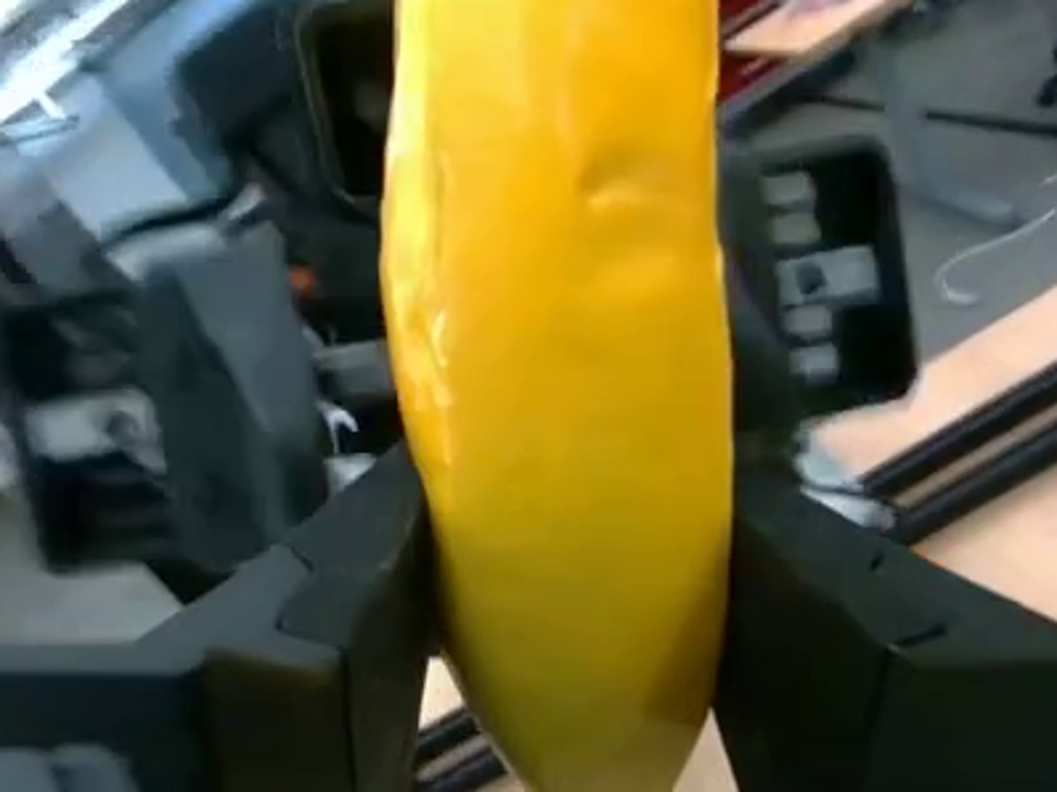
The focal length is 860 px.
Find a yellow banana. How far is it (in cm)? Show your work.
Location: (565, 266)
Endpoints: (385, 315), (727, 315)
Size in pixels = 727 - 385 = 342 px
Physical size ~ 3.1 cm
Distance from the camera = focal length * physical size / size in pixels = 860 * 3.1 / 342 = 7.8 cm
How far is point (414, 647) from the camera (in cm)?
8.6
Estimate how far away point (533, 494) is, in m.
0.077
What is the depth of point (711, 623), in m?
0.085
